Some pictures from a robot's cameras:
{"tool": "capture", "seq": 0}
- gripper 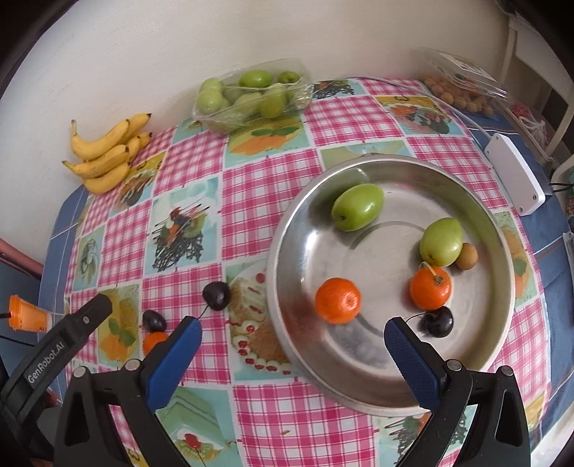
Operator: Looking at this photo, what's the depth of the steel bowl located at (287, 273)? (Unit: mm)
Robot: 185 mm
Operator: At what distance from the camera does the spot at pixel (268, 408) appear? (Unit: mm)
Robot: 163 mm
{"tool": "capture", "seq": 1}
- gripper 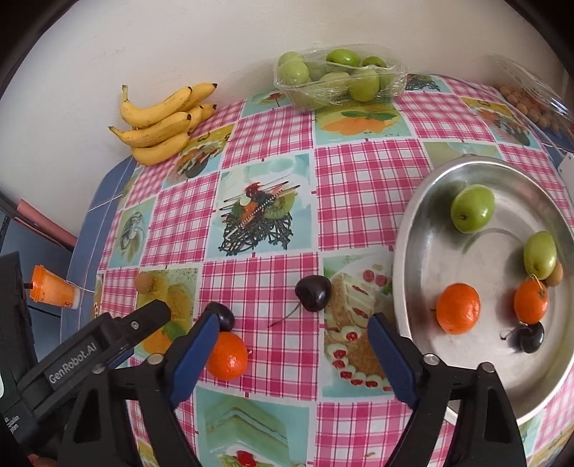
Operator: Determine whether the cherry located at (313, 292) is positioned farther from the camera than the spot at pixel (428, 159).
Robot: no
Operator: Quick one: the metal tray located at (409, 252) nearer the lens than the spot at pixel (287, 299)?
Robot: yes
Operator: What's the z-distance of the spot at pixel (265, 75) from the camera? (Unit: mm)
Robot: 306 mm
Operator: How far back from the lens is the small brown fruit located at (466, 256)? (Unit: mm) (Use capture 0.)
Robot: 157 mm
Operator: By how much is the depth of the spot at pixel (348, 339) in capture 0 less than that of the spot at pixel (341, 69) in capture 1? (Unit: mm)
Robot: 36 mm
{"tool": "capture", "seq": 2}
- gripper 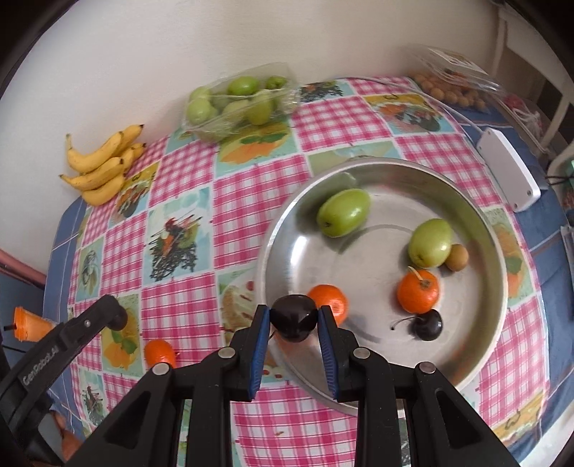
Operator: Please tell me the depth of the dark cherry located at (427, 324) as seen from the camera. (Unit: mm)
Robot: 150 mm
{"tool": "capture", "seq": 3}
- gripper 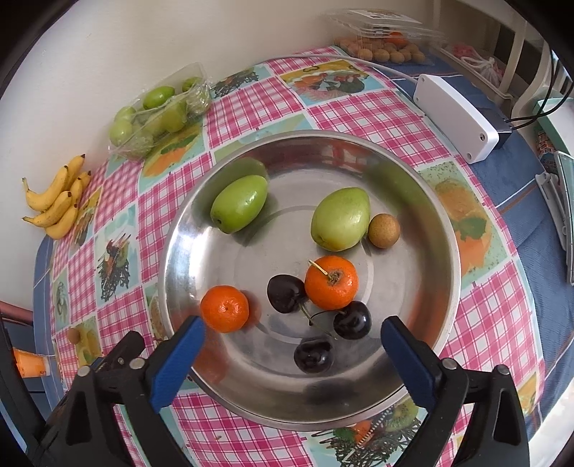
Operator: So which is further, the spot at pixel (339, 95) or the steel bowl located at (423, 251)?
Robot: the spot at pixel (339, 95)
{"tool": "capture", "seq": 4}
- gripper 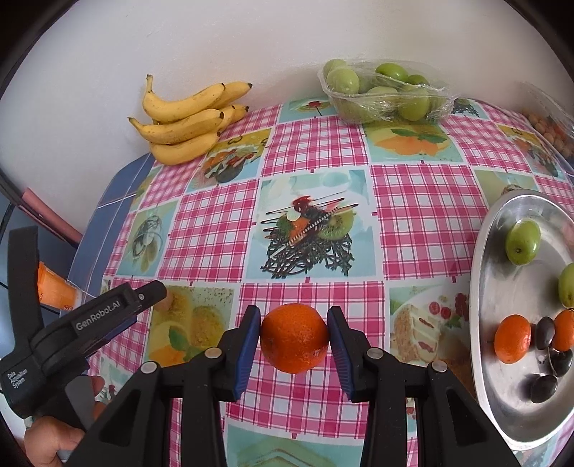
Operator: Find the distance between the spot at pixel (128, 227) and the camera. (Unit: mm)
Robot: 312 mm
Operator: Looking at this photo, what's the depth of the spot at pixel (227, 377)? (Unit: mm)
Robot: 67 mm
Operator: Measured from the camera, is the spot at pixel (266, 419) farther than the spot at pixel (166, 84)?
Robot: no
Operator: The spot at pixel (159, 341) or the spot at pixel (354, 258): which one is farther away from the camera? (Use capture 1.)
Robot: the spot at pixel (159, 341)
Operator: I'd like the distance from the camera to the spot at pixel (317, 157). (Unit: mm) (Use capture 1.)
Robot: 227 mm
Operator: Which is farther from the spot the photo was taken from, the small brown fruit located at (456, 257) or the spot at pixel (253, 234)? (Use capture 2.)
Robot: the spot at pixel (253, 234)
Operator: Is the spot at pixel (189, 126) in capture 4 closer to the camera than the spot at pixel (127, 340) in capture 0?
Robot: no
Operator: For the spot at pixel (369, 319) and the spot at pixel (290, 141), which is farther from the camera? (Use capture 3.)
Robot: the spot at pixel (290, 141)
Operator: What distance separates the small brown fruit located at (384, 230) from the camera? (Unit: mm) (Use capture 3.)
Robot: 149 mm
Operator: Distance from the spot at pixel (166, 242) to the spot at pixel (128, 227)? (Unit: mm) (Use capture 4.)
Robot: 140 mm
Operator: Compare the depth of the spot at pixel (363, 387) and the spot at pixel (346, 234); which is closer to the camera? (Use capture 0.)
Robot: the spot at pixel (363, 387)
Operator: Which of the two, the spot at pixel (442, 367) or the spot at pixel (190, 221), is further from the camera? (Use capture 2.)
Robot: the spot at pixel (190, 221)
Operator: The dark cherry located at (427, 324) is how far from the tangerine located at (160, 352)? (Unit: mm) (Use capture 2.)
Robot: 250 mm
